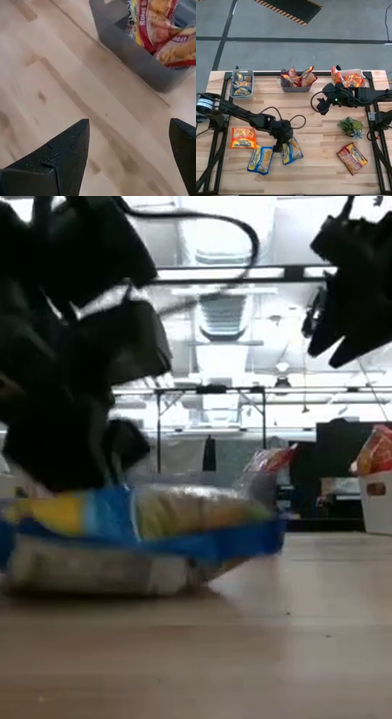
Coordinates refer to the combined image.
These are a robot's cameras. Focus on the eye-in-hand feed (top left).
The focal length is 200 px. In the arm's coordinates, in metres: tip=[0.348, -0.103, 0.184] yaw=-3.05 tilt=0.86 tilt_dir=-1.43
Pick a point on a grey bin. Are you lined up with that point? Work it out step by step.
Grey bin: pixel (131, 57)
Spot straight below the gripper: (131, 173)
Error right in the image ≈ 0.005 m
Error up in the image ≈ 0.168 m
Image right, in the arm's axes = (cos(yaw), sin(yaw)) = (cos(-3.05), sin(-3.05)) = (-0.996, -0.091)
Image up, in the arm's axes = (-sin(yaw), cos(yaw)) = (0.091, -0.996)
Move = error right * image right + error up * image up = 0.005 * (-0.996, -0.091) + 0.168 * (0.091, -0.996) = (0.010, -0.168) m
Target = tip + move = (0.348, -0.103) + (0.010, -0.168) = (0.358, -0.271) m
Length of the move = sqrt(0.010^2 + (-0.168)^2) = 0.168 m
Lined up (within 0.02 m)? 0.168 >= 0.02, so no
